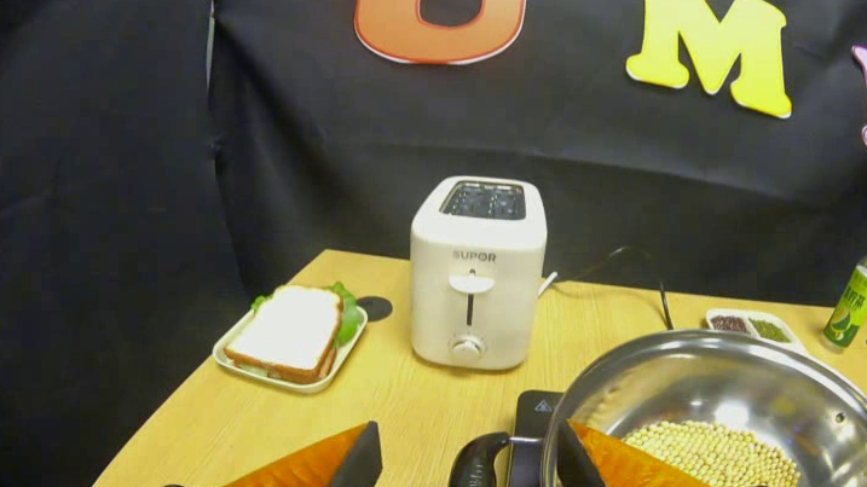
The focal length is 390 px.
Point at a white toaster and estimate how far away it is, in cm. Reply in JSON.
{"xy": [478, 227], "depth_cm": 30.7}
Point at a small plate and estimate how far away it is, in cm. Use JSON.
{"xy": [247, 372], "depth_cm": 27.7}
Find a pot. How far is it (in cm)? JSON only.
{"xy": [682, 375], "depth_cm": 23.1}
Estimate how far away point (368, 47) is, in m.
0.486
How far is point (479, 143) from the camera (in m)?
0.562
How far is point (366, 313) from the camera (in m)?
0.419
